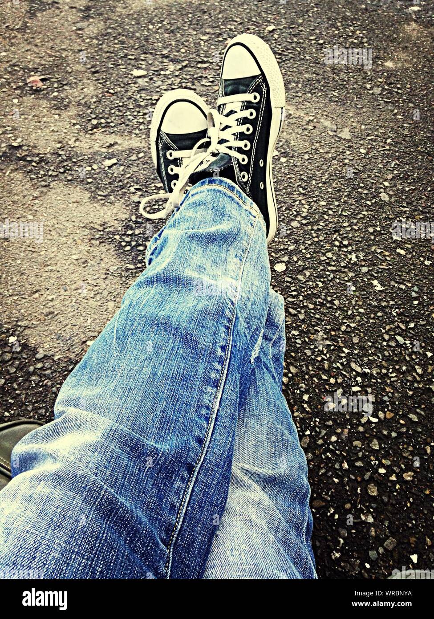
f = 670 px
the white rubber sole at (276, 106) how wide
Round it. 0.08 m
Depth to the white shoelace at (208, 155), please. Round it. 0.76 m
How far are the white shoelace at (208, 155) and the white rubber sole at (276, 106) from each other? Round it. 0.11 m
